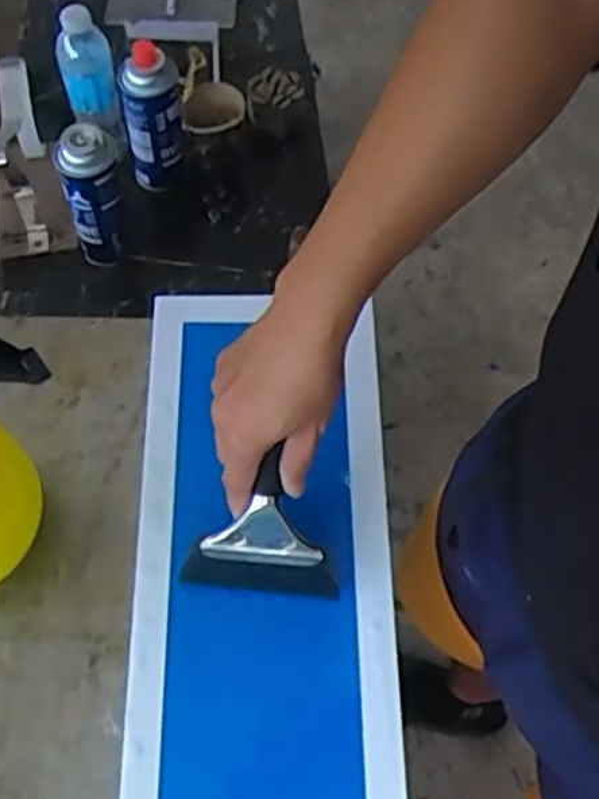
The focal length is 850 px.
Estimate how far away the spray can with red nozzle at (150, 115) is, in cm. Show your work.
Endpoints: (143, 39), (164, 190)
Real size: about 17.8 cm
Size in pixels = sqrt((164 - 143)^2 + (190 - 39)^2) = 152 px
Depth = focal length * real size / size in pixels = 850 * 17.8 / 152 = 99.5 cm
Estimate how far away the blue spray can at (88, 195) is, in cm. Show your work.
Endpoints: (77, 122), (109, 266)
Real size: about 16.6 cm
Size in pixels = sqrt((109 - 77)^2 + (266 - 122)^2) = 148 px
Depth = focal length * real size / size in pixels = 850 * 16.6 / 148 = 95.3 cm
